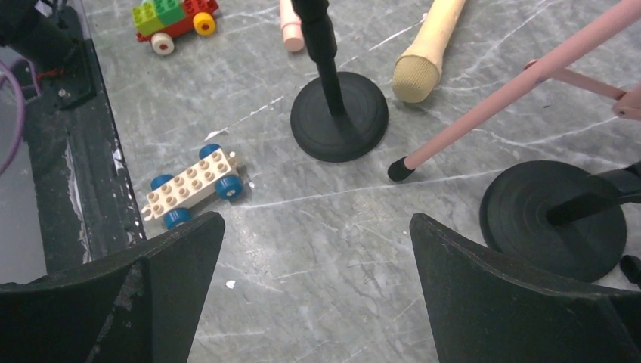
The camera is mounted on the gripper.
<question>whats the distance to the stand seen at <339, 120> from the gripper fingers
Measure in mm.</question>
<answer>224 millimeters</answer>
<question>Is the gripper's aim off the yellow microphone seen at <419, 63> by no more than 50 millimeters?</question>
<answer>no</answer>
<question>Is the yellow microphone seen at <419, 63> beyond where the jaws end up after a 500 millimeters advance along their pointing direction?</question>
<answer>no</answer>
